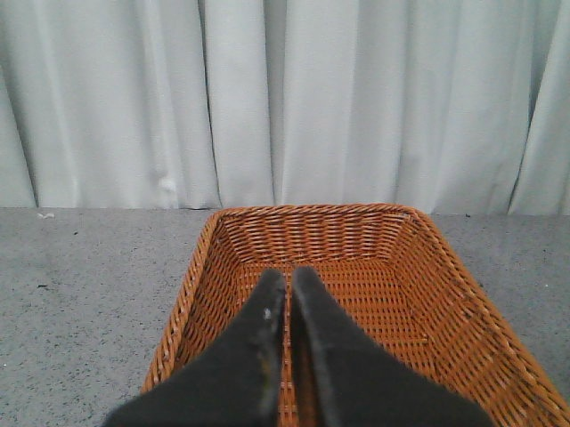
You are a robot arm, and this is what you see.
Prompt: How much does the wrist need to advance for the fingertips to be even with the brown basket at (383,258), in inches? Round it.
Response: 14 inches from the fingertips.

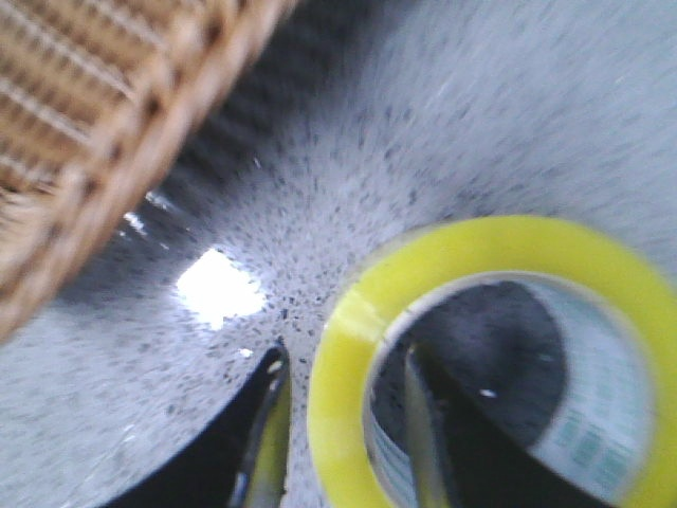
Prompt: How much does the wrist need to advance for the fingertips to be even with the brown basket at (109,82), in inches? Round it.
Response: 3 inches from the fingertips.

